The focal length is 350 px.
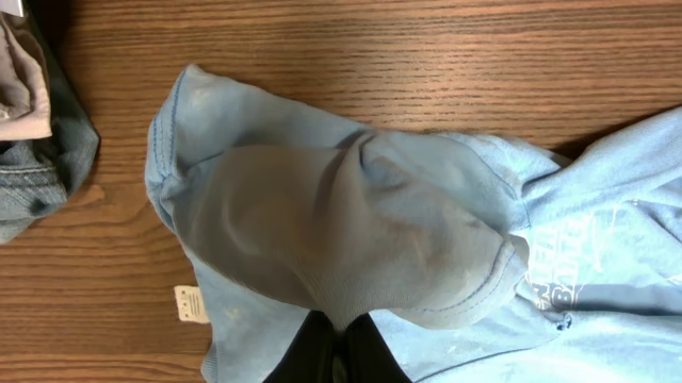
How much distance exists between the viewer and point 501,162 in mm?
197

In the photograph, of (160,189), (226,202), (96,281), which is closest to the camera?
(226,202)

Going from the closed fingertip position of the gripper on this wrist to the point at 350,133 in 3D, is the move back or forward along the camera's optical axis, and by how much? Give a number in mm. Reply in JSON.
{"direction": "forward", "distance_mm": 104}

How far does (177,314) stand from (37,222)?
107mm

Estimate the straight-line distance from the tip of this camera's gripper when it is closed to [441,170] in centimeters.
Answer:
12.4

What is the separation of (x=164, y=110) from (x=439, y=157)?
154 mm

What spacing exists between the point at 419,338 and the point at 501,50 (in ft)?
0.60

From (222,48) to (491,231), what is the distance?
0.18 metres

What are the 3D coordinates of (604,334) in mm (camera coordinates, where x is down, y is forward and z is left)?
(91, 220, -169)

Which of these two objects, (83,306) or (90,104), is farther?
(83,306)

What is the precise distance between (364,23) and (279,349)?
207 millimetres

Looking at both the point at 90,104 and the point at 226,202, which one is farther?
the point at 90,104

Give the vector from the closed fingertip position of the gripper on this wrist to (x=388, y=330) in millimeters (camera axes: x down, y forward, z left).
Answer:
(57, 132, -32)

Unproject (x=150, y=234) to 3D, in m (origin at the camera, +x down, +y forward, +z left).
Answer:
(0.027, 0.222, 0.123)

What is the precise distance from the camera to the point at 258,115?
7.63 inches

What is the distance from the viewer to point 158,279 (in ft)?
0.75

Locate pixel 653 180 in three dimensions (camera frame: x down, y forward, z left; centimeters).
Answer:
(-0.7, 19.5, -17.7)

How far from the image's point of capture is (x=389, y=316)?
22.3 cm

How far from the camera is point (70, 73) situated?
0.20 metres

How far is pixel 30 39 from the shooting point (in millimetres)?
165

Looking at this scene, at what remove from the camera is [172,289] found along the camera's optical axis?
0.23 m

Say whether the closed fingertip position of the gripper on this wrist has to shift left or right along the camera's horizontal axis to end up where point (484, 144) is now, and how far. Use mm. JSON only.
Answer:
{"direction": "right", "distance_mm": 82}

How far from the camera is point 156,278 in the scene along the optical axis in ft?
0.75

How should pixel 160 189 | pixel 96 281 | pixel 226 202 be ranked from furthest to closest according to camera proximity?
pixel 96 281, pixel 160 189, pixel 226 202

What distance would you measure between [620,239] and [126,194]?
0.30m

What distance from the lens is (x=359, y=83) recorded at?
0.644 feet
